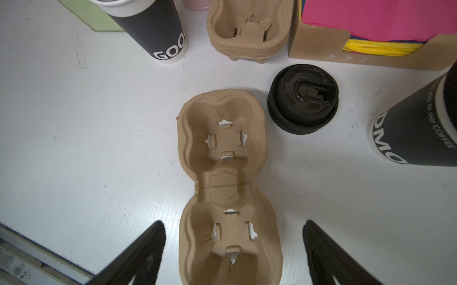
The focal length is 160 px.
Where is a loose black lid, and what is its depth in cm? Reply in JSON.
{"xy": [303, 98], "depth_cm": 19.9}
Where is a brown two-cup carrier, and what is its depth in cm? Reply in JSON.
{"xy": [222, 138], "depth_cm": 23.3}
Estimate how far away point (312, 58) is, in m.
0.24
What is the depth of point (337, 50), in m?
0.22
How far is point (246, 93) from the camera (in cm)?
19.3
